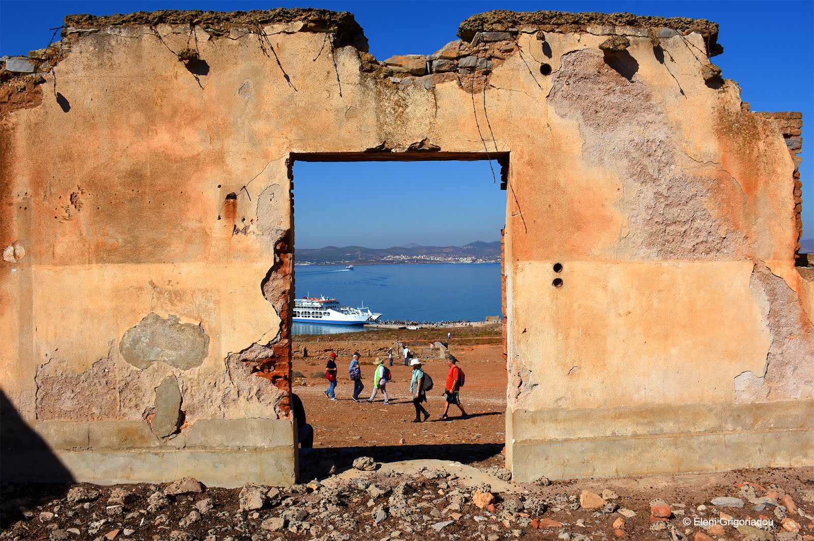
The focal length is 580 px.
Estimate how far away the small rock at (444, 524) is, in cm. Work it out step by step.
Endpoints: (433, 528), (453, 520)
True span ≈ 19.3 cm
Span in pixels = √((453 − 433)² + (528 − 520)²) = 22 px
Depth = focal length × true span ÷ span in pixels = 580 × 19.3 ÷ 22 = 508.8 cm
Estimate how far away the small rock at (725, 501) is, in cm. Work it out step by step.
Endpoints: (711, 500), (744, 503)
True span ≈ 30.3 cm
Span in pixels = √((744 − 711)² + (503 − 500)²) = 33 px
Depth = focal length × true span ÷ span in pixels = 580 × 30.3 ÷ 33 = 532.5 cm
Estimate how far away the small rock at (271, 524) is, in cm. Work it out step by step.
Endpoints: (261, 523), (284, 525)
True span ≈ 19.8 cm
Span in pixels = √((284 − 261)² + (525 − 523)²) = 23 px
Depth = focal length × true span ÷ span in pixels = 580 × 19.8 ÷ 23 = 499.3 cm
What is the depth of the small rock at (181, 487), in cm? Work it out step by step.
Endpoints: (164, 491), (204, 487)
True span ≈ 38.6 cm
Span in pixels = √((204 − 164)² + (491 − 487)²) = 40 px
Depth = focal length × true span ÷ span in pixels = 580 × 38.6 ÷ 40 = 559.7 cm
